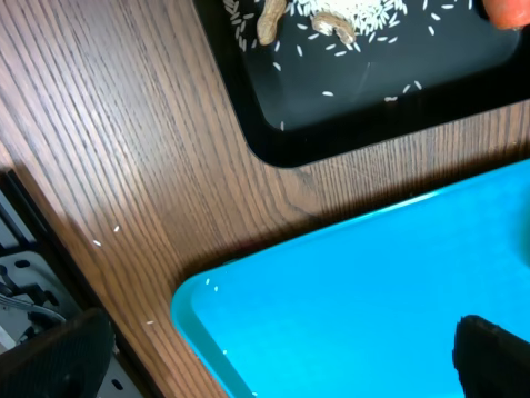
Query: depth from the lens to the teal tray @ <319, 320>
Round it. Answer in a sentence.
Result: The teal tray @ <319, 320> sits about 33 centimetres away.
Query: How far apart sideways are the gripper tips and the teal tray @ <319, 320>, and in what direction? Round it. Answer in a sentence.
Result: My estimate is 3 centimetres right.
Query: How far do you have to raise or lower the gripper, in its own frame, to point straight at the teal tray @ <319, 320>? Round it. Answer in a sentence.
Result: In the gripper's frame, the vertical correction needed to align with the teal tray @ <319, 320> is 17 centimetres down.
